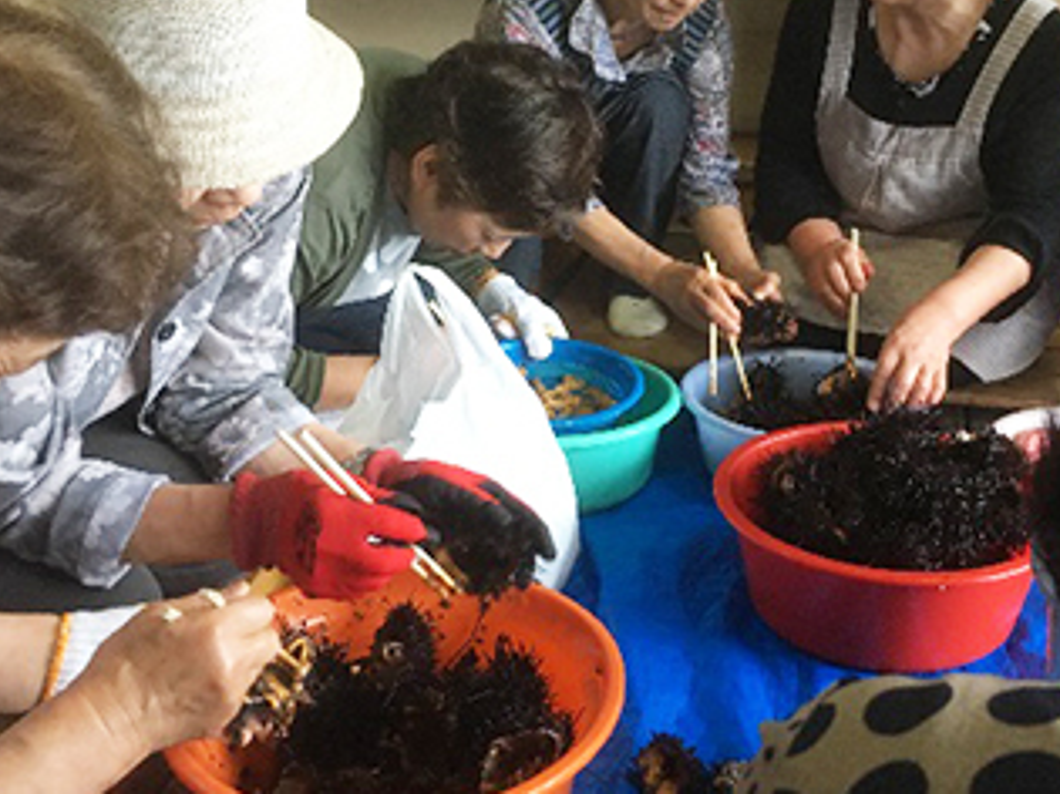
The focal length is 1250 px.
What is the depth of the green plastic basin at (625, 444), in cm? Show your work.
Endpoints: (674, 379), (576, 492)
Real span ~ 17.7 cm
Span in the image = sqrt((674 - 576)**2 + (492 - 379)**2) = 150 px
Depth = focal length * real span / span in the image = 1250 * 17.7 / 150 = 147.5 cm
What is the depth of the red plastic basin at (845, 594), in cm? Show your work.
Endpoints: (721, 461), (992, 652)
Real span ~ 30.7 cm
Span in the image = sqrt((992 - 721)**2 + (652 - 461)**2) = 332 px
Depth = focal length * real span / span in the image = 1250 * 30.7 / 332 = 115.6 cm
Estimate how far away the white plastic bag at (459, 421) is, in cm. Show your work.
Endpoints: (357, 392), (577, 557)
Real span ~ 28.5 cm
Span in the image = sqrt((577 - 357)**2 + (557 - 392)**2) = 275 px
Depth = focal length * real span / span in the image = 1250 * 28.5 / 275 = 129.5 cm
